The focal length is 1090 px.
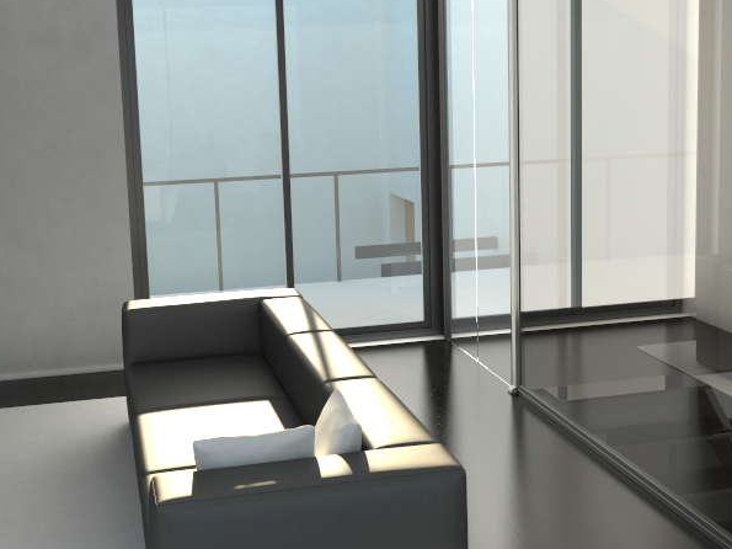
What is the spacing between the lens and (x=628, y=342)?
4761mm

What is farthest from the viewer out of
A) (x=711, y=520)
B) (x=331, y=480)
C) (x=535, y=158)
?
(x=535, y=158)

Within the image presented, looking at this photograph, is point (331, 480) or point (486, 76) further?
point (486, 76)

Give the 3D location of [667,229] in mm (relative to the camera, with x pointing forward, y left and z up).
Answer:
(4347, -1194, 180)

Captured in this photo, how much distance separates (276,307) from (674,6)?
7.65 ft

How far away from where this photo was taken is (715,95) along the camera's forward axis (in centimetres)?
393

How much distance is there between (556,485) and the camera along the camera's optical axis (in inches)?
189

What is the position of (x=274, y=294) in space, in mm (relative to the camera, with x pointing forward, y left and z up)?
(5621, 469, -103)

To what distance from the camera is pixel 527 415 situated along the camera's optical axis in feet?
18.7

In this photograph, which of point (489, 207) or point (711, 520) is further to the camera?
point (489, 207)

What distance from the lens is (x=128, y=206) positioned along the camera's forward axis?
6.61 meters

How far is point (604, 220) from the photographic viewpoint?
4872mm

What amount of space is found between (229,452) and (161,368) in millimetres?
2118

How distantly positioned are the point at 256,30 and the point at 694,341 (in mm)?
3609

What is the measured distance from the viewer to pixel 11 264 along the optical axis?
6.50m

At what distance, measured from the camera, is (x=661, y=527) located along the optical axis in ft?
14.3

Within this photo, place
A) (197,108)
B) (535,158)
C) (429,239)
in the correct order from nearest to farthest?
(535,158)
(197,108)
(429,239)

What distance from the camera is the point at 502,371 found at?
631 centimetres

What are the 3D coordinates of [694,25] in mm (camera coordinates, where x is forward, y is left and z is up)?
(4025, -1216, 923)

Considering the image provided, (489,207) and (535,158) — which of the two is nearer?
(535,158)

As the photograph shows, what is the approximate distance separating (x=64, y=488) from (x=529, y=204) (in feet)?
8.79

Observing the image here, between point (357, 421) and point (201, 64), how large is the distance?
3.81 m

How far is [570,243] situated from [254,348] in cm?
168
